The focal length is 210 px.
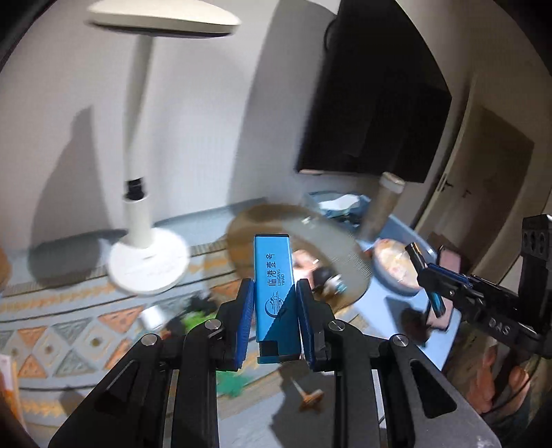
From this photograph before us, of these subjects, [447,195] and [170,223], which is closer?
[170,223]

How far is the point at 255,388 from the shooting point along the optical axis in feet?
0.711

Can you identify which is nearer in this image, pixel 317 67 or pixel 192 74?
pixel 192 74

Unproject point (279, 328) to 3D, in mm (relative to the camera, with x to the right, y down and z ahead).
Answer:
(3, 53, 105)

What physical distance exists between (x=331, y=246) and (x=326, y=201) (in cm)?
16.3

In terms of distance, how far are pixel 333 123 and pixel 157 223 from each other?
424 millimetres

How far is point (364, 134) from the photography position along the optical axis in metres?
0.443

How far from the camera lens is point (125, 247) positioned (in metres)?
0.324

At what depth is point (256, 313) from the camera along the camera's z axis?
0.110 metres

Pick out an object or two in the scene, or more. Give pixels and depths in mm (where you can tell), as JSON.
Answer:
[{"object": "white lamp", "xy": [145, 262], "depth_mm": 315}, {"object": "desk", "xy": [69, 331]}, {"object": "amber ribbed bowl", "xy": [348, 262], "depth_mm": 417}, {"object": "blue lighter", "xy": [274, 286], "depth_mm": 119}]

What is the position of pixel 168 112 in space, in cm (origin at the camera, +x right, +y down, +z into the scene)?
(-18.2, -20.5, 29.5)

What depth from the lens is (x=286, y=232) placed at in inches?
19.60

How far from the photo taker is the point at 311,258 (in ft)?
1.433

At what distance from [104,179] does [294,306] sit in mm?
391

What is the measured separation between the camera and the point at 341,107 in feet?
1.180

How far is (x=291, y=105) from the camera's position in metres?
0.416

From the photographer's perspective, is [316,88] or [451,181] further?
[451,181]

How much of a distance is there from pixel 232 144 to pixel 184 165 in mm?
108
